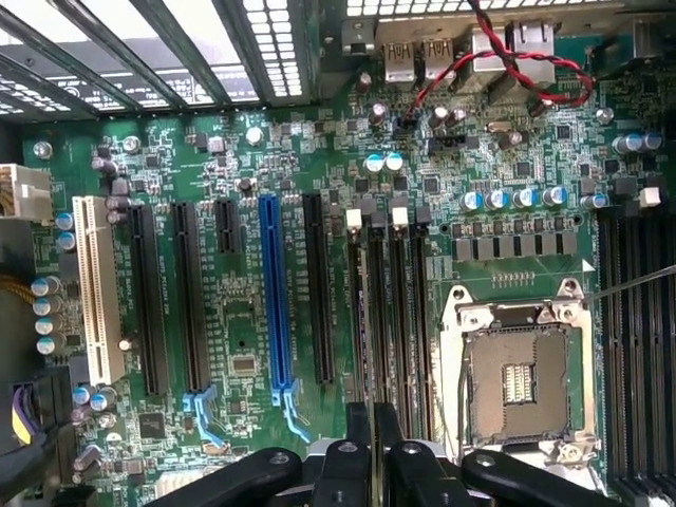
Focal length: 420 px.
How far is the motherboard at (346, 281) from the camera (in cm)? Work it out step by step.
True size ≈ 27.4 cm
Endpoints: (34, 291), (606, 273)
Apparent size = √((606 - 34)² + (291 - 273)²) = 572 px
Depth = focal length × true size / apparent size = 420 × 27.4 / 572 = 20.1 cm
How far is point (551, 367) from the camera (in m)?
0.206
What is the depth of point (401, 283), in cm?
20.1
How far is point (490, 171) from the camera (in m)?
0.202
